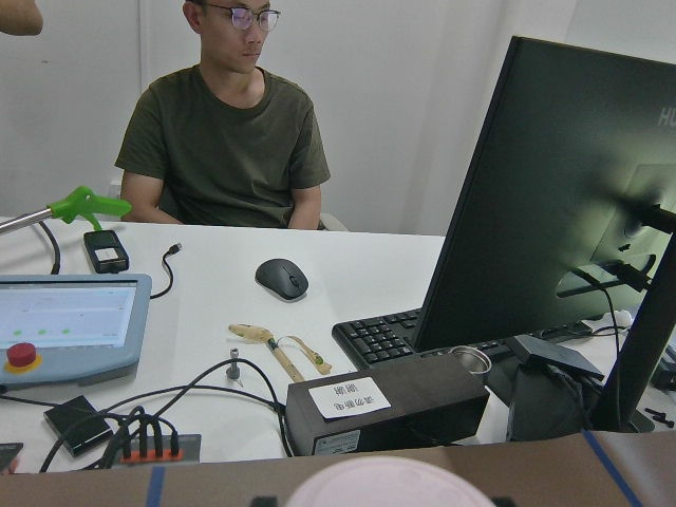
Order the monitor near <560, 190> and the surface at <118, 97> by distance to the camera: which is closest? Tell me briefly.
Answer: That's the monitor near <560, 190>.
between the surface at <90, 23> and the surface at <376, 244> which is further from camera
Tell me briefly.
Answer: Looks like the surface at <90, 23>.
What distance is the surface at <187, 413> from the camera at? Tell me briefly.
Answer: 57.7 cm, roughly.
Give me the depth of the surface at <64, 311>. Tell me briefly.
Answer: I'd estimate 66.8 cm.
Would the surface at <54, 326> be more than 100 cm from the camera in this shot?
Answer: Nope.
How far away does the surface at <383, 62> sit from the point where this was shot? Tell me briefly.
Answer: Close to 217.9 cm.
